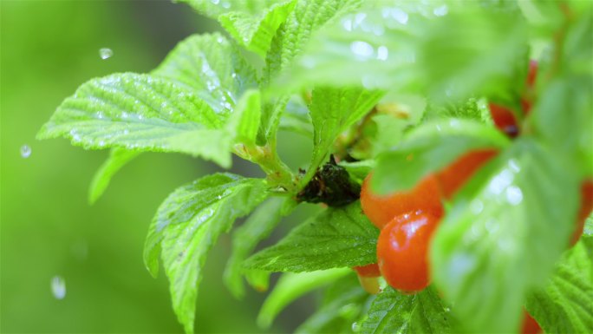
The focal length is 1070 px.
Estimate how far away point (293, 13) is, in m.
0.15
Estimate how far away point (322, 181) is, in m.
0.16
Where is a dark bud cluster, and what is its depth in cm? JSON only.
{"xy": [330, 186], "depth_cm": 16.6}
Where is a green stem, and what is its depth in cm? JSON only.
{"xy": [269, 164], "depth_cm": 15.9}
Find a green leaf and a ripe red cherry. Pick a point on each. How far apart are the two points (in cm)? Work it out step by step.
Green leaf: at (140, 118), depth ≈ 15.3 cm
Ripe red cherry: at (400, 201), depth ≈ 14.8 cm
Offset in the image plane ≈ 3.9 cm
Depth offset = 15.3 − 14.8 = 0.5 cm
Distance = √(offset in the image plane² + depth offset²) = √(3.9² + 0.5²) = 3.9 cm
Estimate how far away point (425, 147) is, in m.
0.12
